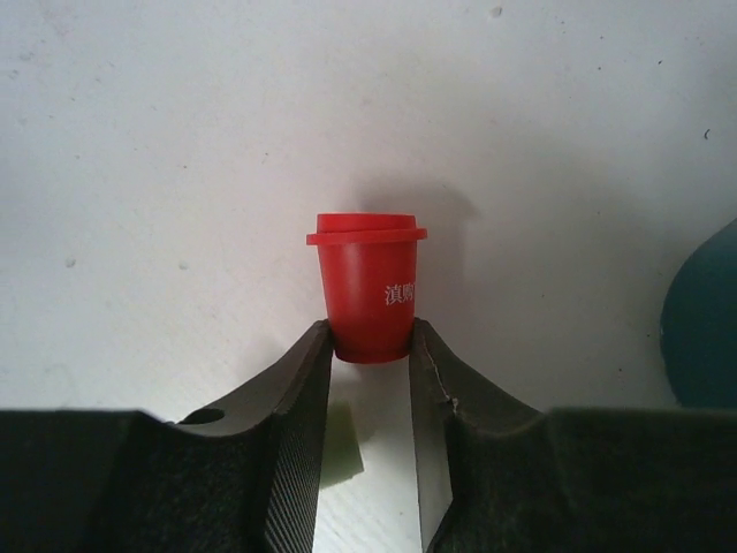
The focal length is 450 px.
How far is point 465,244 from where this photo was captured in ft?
0.511

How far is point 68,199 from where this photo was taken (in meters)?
0.171

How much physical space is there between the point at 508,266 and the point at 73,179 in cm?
16.5

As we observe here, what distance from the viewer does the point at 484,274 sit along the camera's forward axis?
0.155 metres

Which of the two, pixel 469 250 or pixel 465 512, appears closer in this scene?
pixel 465 512

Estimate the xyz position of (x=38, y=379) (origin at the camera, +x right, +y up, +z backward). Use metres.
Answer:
(-0.126, -0.038, -0.169)

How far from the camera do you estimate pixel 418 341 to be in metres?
0.122

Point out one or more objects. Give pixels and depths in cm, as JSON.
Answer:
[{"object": "red capsule", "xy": [366, 294], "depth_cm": 12.6}]

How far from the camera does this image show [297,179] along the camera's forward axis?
16.2cm

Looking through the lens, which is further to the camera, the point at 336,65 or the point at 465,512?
the point at 336,65

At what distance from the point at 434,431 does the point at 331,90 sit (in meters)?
0.130

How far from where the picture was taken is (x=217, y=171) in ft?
0.542

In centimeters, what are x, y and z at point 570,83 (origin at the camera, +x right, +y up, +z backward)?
(6.8, 6.8, -15.5)

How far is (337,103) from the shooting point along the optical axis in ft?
0.532

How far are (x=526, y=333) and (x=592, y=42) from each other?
103 millimetres

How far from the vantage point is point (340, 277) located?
12.7cm

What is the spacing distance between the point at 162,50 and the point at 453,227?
12.8cm
